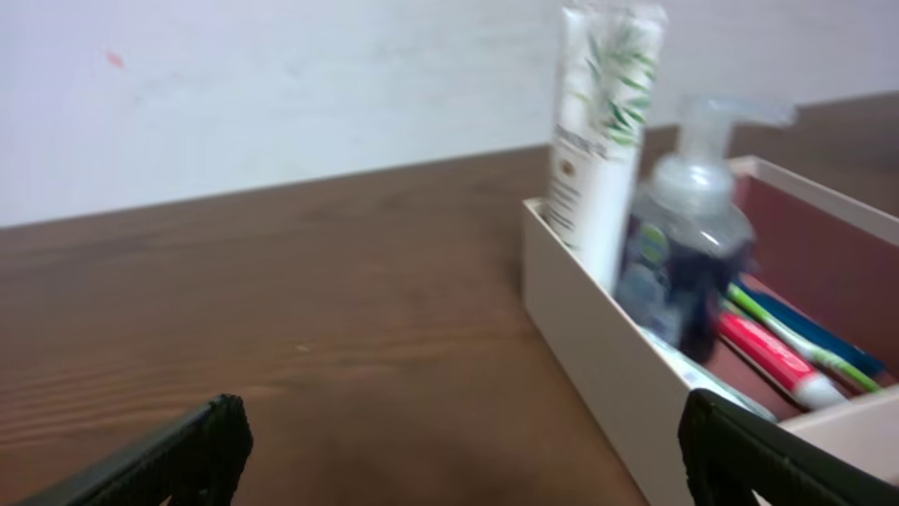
Question: Figure out the distance from the fingertips to the bottle at pixel column 688, row 239.
Answer: about 209 mm

Question: The tube at pixel column 597, row 128: lateral and vertical shift needed to align the TCP?
Answer: right: 76 mm; up: 26 mm

Question: Along the approach axis only, how far from the fingertips to the container at pixel column 590, row 338?
Answer: about 134 mm

Question: What is the depth gap between the gripper fingertips and the tube at pixel column 597, row 128, along the approach direction only?
Answer: about 172 mm

Question: Sideways distance, fingertips to the container at pixel column 590, row 338?
Answer: right: 76 mm

